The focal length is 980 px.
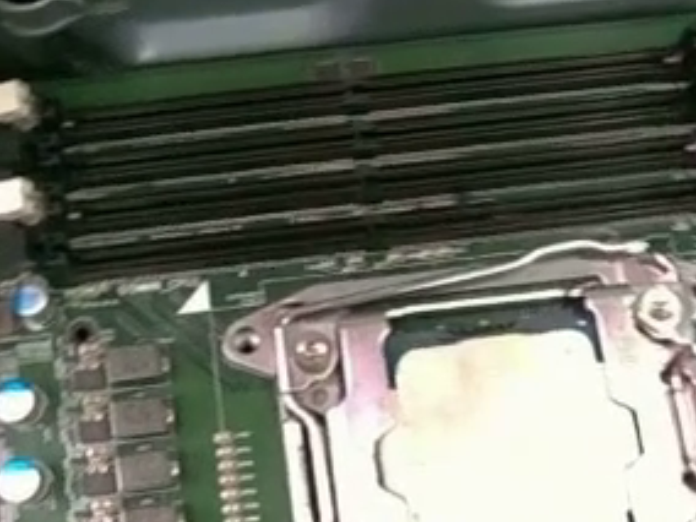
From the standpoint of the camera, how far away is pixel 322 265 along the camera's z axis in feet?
0.656

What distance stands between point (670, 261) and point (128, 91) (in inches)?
4.68

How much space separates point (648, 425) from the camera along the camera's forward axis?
7.39 inches

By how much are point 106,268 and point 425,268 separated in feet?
0.211

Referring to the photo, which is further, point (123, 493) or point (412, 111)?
point (412, 111)

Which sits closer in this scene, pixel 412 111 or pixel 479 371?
pixel 479 371

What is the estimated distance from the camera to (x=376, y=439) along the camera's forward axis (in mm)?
184

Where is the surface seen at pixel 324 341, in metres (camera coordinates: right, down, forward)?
(-0.005, 0.016, 0.189)

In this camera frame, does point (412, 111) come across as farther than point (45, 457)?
Yes

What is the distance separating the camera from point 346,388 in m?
0.187

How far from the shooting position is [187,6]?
0.201 meters

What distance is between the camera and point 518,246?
0.202 m

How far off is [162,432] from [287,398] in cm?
2.5

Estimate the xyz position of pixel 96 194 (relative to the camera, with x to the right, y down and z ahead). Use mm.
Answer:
(-52, -13, 198)

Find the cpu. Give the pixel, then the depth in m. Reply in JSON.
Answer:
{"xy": [515, 452], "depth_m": 0.183}

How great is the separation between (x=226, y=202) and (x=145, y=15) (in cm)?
4.2

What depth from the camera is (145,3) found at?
0.198 metres

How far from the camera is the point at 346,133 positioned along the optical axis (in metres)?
0.205
